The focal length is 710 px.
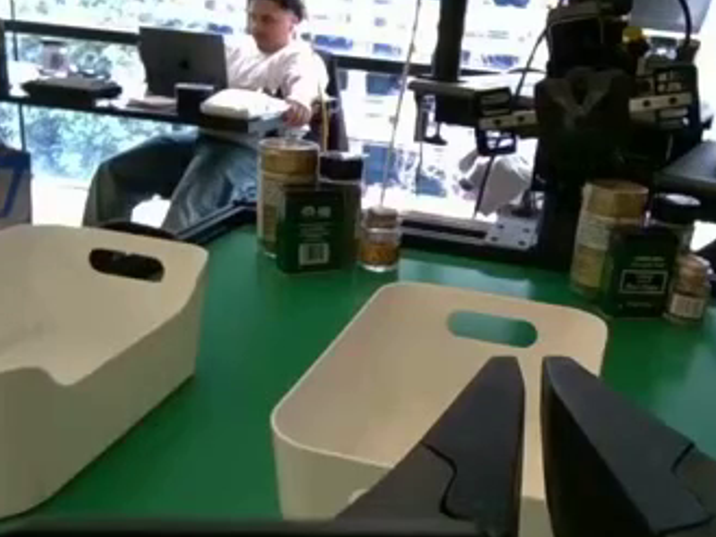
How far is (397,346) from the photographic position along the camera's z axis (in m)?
0.453

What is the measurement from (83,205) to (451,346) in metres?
2.737

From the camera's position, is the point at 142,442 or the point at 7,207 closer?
the point at 142,442

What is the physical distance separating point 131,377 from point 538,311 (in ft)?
0.791

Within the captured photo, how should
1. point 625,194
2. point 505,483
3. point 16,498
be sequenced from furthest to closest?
point 625,194
point 16,498
point 505,483

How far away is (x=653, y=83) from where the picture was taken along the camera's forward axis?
1.786ft

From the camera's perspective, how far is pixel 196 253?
49.0 cm

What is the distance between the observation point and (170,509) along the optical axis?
36.6cm

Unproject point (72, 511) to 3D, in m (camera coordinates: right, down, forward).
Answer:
(-0.137, 0.119, 0.361)

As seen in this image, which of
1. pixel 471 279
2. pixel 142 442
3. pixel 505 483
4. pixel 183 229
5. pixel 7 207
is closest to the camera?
pixel 505 483

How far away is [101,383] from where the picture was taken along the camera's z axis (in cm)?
38.2

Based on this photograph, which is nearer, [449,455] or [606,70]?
[449,455]

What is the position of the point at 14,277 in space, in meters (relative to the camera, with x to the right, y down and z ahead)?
(-0.229, 0.006, 0.505)

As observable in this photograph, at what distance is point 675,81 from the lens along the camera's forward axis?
53.8cm

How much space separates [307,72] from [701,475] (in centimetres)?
263.1

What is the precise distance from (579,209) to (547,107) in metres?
0.200

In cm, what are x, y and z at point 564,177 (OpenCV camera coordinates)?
(21.5, -9.5, 71.0)

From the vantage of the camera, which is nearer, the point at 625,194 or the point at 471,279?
the point at 625,194

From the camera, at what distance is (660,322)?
0.616 meters

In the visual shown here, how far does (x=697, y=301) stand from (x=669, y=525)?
2.033ft

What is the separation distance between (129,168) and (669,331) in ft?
8.157

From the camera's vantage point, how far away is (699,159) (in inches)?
42.15

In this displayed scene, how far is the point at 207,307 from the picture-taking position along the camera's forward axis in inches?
23.95
